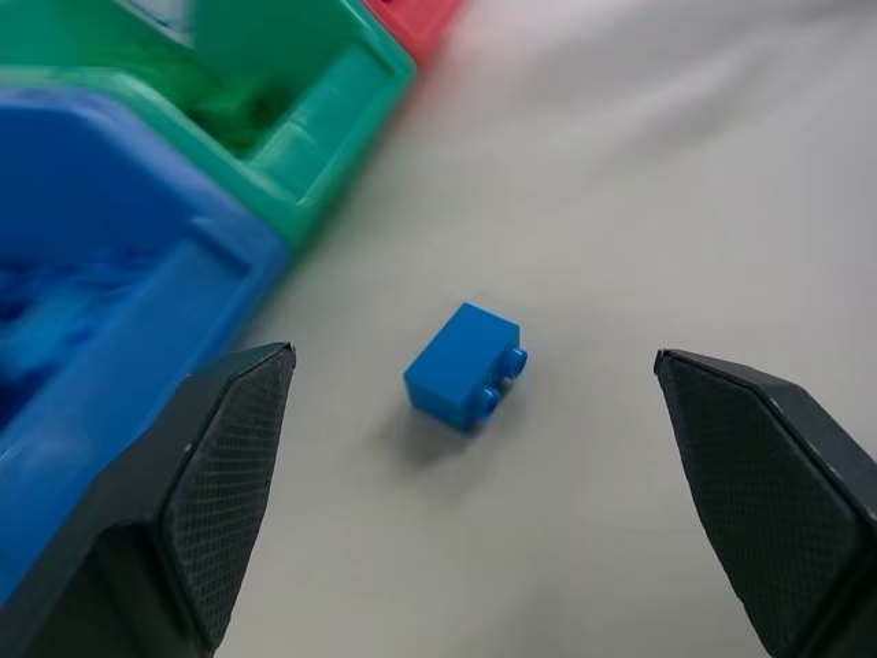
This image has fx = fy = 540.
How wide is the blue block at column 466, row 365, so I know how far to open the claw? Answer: 2.6 centimetres
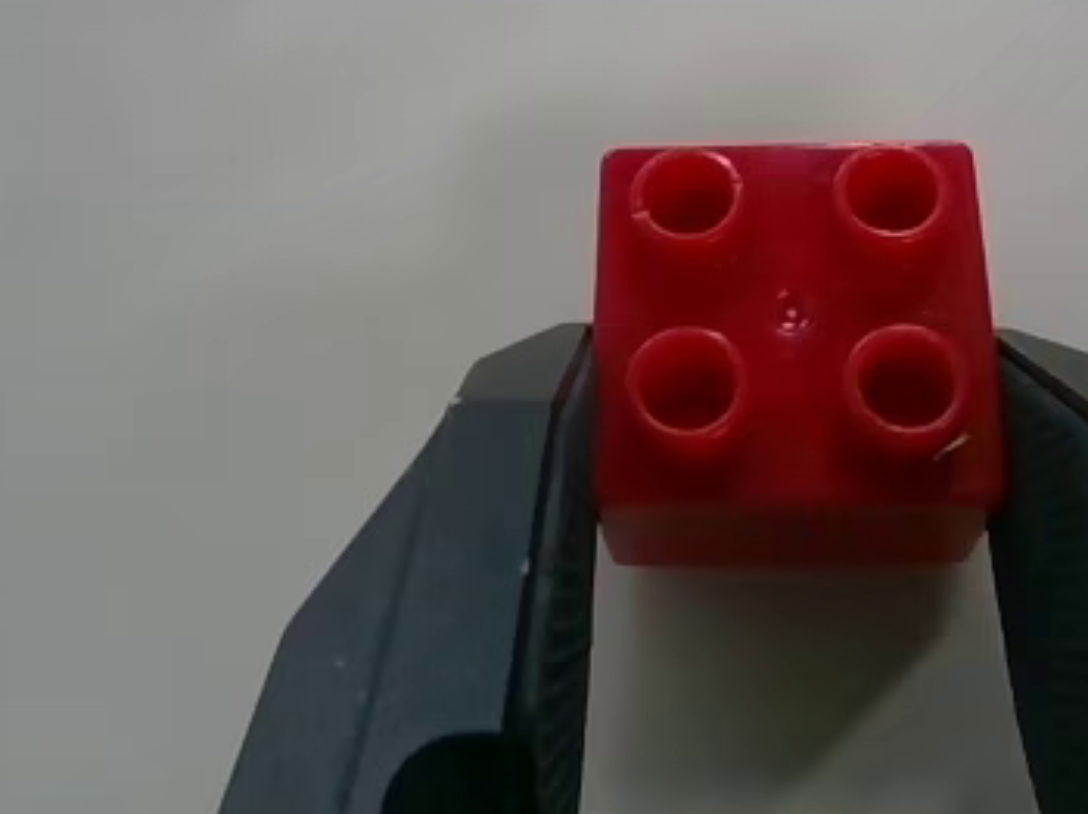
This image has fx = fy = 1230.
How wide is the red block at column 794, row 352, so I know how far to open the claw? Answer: 3.0 centimetres
